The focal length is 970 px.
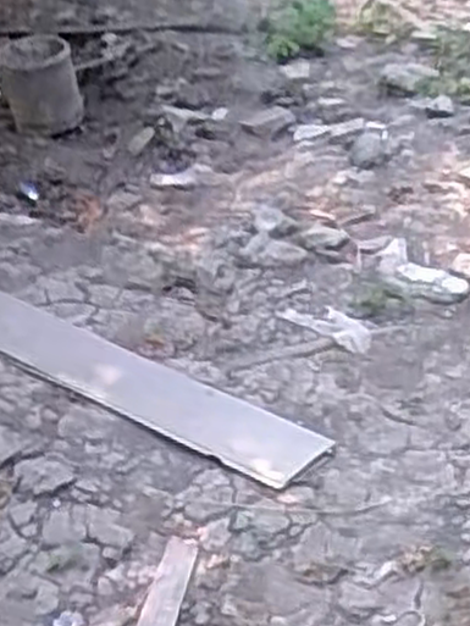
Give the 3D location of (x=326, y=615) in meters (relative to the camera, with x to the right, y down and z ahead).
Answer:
(0.099, 0.329, 1.030)

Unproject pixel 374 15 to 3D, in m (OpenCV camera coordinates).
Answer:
(0.367, -0.776, 2.578)

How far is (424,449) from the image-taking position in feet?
4.13

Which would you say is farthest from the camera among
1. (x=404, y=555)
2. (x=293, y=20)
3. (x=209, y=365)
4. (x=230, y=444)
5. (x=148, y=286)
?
(x=293, y=20)

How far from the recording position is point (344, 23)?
2561mm

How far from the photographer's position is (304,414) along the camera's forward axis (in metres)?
1.32

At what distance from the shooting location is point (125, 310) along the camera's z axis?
157.7 centimetres

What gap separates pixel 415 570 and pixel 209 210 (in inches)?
38.34

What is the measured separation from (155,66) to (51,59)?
0.764 feet

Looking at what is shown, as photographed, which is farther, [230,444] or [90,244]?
[90,244]

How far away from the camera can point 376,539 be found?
1122 millimetres

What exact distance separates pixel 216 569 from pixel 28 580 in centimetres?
20.6

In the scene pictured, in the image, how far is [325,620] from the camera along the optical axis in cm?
102.5

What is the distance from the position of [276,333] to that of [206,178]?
0.62 meters

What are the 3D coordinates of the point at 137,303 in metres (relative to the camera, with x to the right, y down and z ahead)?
(-0.155, -0.014, 1.595)

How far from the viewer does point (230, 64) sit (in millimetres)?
2318

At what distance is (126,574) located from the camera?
42.77 inches

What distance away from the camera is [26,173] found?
2.17 meters

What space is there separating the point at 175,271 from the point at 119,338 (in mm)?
201

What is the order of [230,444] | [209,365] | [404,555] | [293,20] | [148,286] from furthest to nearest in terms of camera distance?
[293,20] > [148,286] > [209,365] > [230,444] > [404,555]

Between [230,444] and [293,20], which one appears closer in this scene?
[230,444]

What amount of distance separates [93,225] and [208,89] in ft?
2.08
